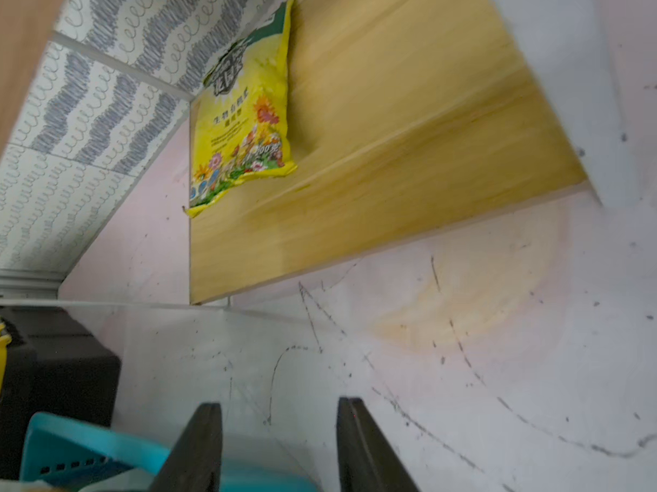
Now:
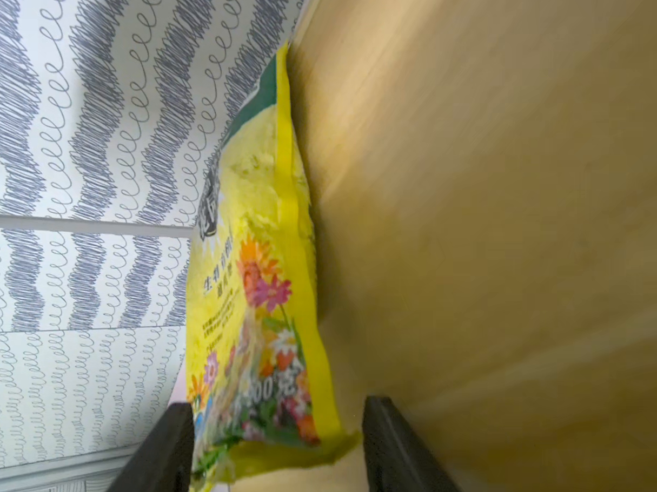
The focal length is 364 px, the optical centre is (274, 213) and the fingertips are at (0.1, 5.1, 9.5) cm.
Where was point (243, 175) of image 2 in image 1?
[261, 65]
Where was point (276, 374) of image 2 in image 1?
[271, 144]
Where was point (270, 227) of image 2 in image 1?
[272, 94]
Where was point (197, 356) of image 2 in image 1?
[203, 156]
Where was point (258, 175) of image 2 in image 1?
[268, 68]
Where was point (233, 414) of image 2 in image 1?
[246, 160]
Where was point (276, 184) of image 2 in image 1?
[276, 76]
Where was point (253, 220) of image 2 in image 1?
[265, 88]
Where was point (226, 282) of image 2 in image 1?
[234, 118]
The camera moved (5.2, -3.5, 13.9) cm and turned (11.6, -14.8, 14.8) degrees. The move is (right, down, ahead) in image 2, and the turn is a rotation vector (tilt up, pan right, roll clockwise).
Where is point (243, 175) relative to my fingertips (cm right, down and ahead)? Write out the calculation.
In image 1: (261, 65)
Lens distortion: small
Without the rotation = (261, 65) rotated by (-11.6, 14.8, -14.8) degrees = (327, 140)
Shift in x = 327 - 243 = 84 px
Pixels from centre = 327 - 274 = 53 px
Depth = (focal length × move right - pixels from centre × move ahead) / shift = (364 × 5.2 - 53 × 13.9) / 84 = (1892.8 - 736.7) / 84 = 1156.1 / 84 = 13.8 cm
Right of the camera = (x - centre x) × depth / focal length = (243 - 274) × 13.8 / 364 = -1.2 cm
Down from the camera = (y - centre y) × depth / focal length = (175 - 213) × 13.8 / 364 = -1.4 cm
Offset = (right, down, depth) - fingertips = (-1.2, -1.4, 13.8) - (0.1, 5.1, 9.5) = (-1.3, -6.5, 4.3) cm
Between the fingers? no
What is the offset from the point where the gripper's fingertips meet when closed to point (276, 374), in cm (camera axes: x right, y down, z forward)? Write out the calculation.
In image 1: (271, 144)
Lens distortion: small, but non-square pixels can throw off triangulation
Depth by eye ≈ 8.7 cm
Right of the camera ≈ 0.0 cm
Down from the camera ≈ 3.6 cm
Offset = (right, down, depth) - fingertips = (0.0, 3.6, 8.7) - (0.1, 5.1, 9.5) = (-0.1, -1.5, -0.8) cm
Between the fingers? maybe
